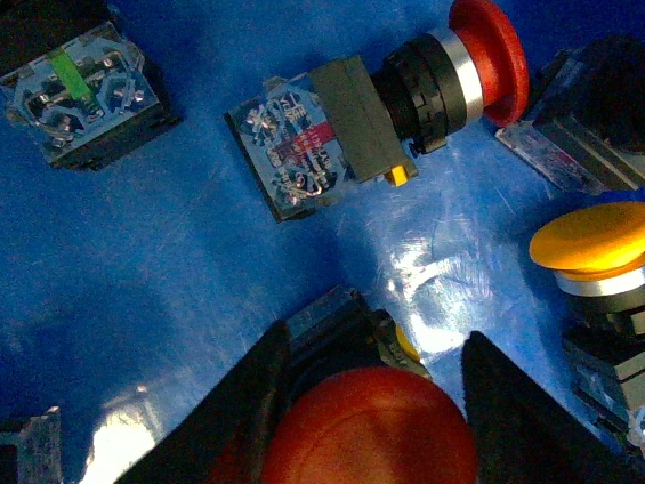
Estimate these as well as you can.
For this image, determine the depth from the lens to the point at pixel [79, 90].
11.4 cm, roughly.
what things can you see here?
push buttons, contact blocks, gripper fingers
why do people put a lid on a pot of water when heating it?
the lid keeps the heat in so the water boils faster.
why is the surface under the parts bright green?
it isn't green, the surface is blue.
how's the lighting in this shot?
dim and uneven, with bright glare spots
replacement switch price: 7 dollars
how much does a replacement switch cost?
a replacement switch costs 7 dollars.
